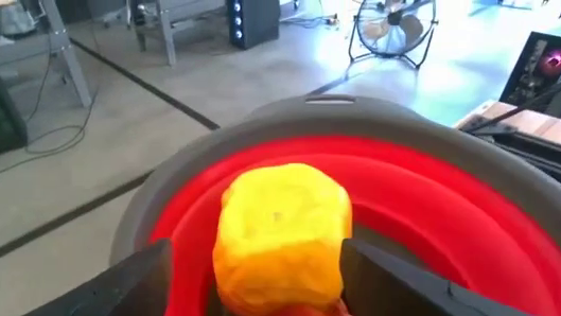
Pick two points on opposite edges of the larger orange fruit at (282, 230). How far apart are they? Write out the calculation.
Real size ~ 6.8 cm
Edges: (282, 165), (282, 306)
Size in the image = 306 - 165 = 141 px
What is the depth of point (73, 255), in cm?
152.5
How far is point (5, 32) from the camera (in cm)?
274.2
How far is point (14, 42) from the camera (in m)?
2.262
